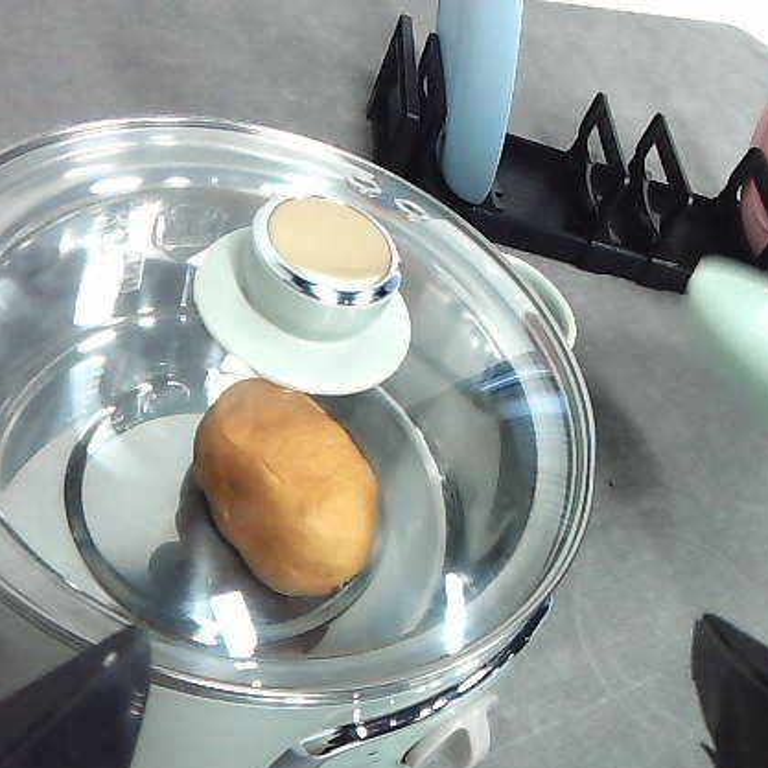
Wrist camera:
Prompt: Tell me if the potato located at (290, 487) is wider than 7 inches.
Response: Nope

